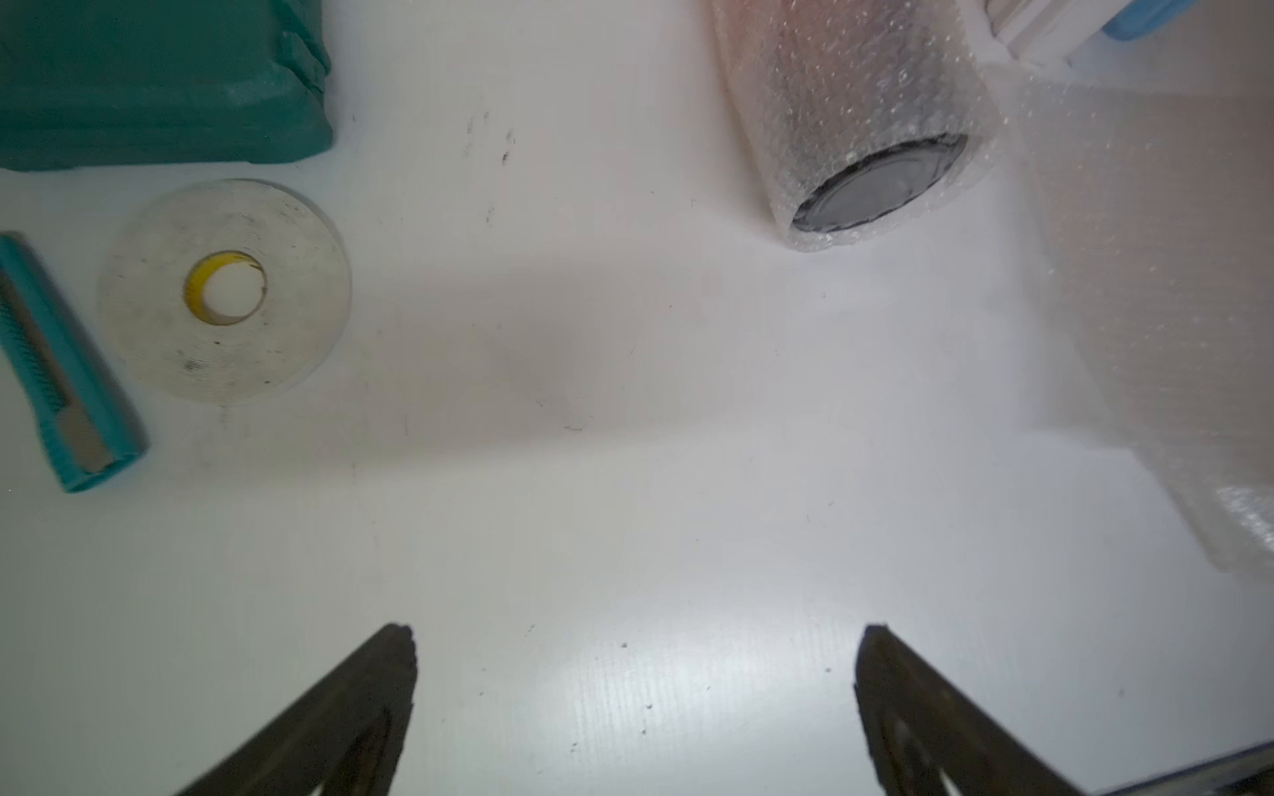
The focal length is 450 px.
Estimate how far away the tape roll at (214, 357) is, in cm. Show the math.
Physical size ≈ 12.4 cm
Edges: (192, 186), (256, 398)
Size in pixels = √((256 - 192)² + (398 - 186)²) = 221 px
Distance from the camera = focal length × physical size / size in pixels = 450 × 12.4 / 221 = 25.2 cm
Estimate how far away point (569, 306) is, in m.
0.279
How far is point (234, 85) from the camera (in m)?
0.222
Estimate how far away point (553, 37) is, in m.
0.308
